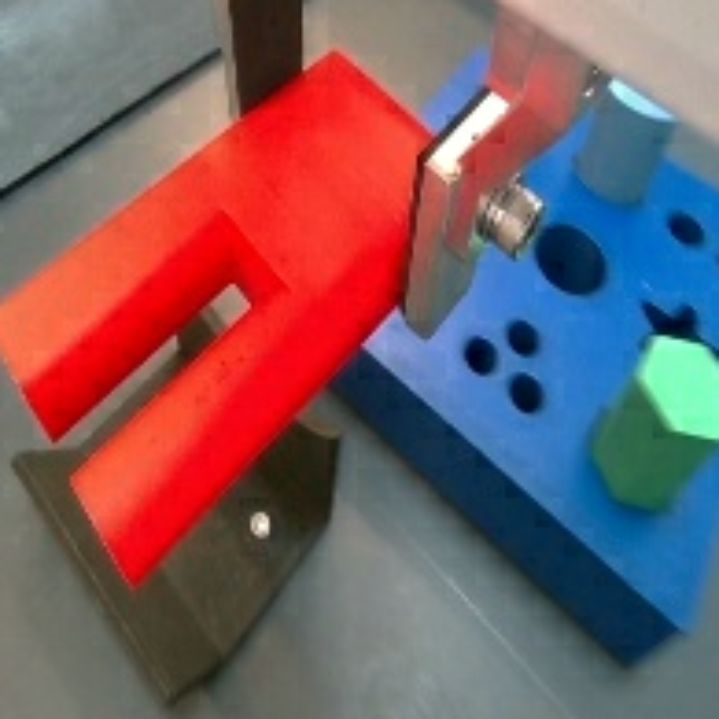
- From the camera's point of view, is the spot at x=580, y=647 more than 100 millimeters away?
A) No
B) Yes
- B
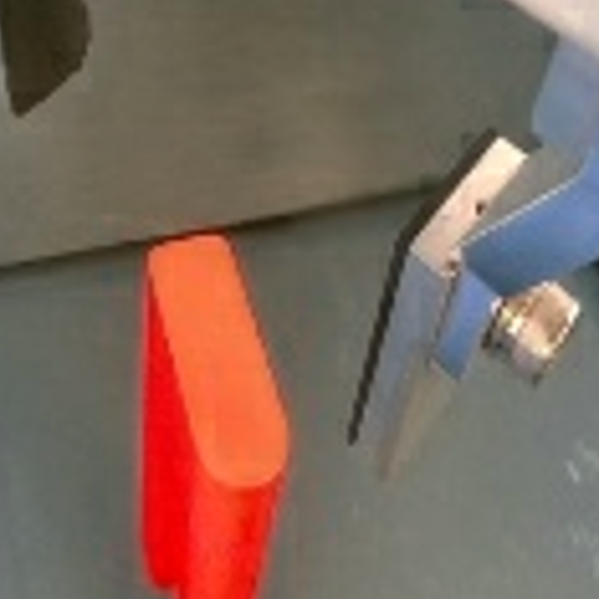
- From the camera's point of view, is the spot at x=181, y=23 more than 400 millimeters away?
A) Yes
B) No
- B
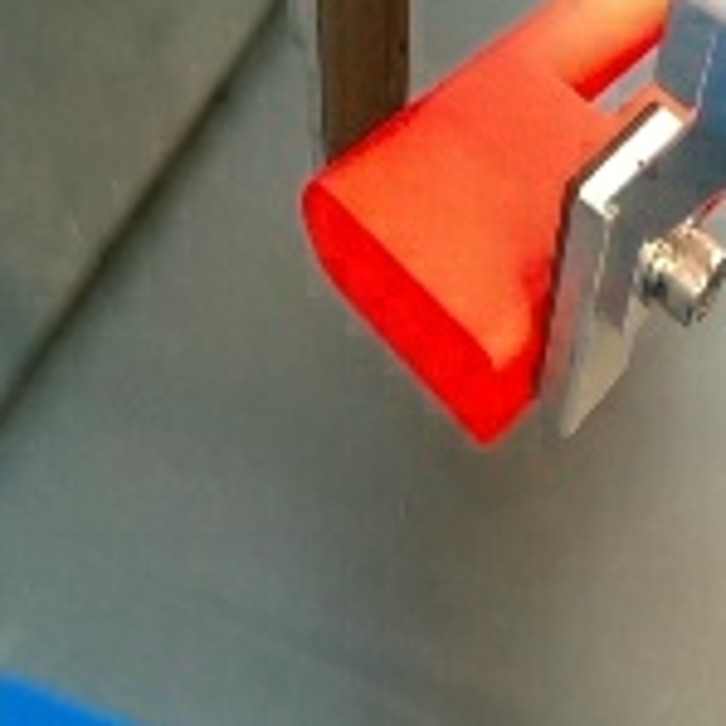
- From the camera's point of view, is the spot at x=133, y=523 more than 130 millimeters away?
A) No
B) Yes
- B
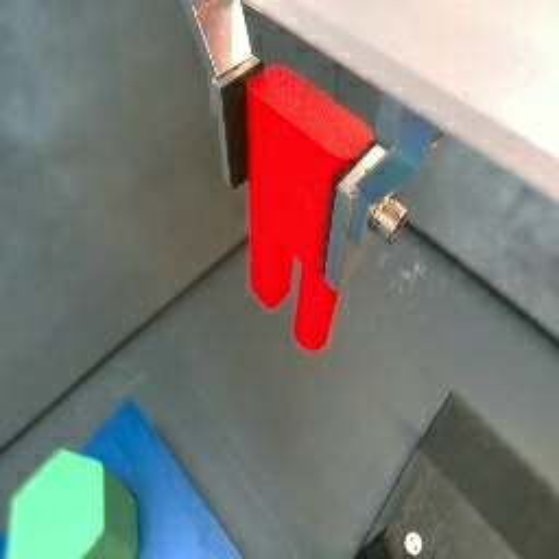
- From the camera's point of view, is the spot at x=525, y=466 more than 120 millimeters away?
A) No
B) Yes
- B
